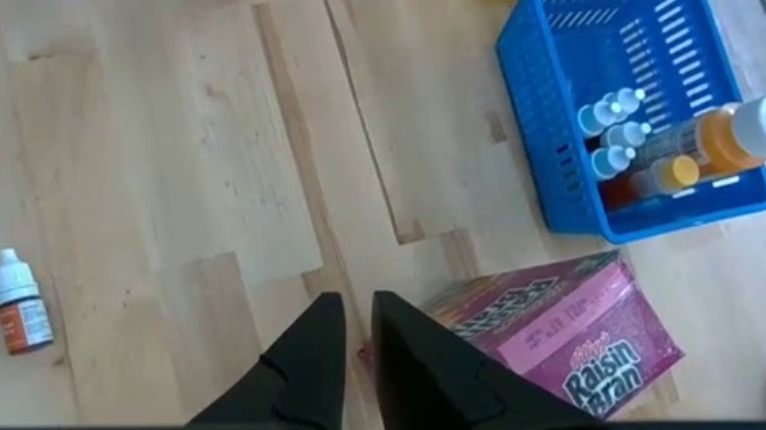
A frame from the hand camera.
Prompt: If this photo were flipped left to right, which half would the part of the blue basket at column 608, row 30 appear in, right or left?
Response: left

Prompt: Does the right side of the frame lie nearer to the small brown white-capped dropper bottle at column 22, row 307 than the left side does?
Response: no

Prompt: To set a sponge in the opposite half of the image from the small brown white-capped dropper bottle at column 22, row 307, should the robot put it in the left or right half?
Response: right

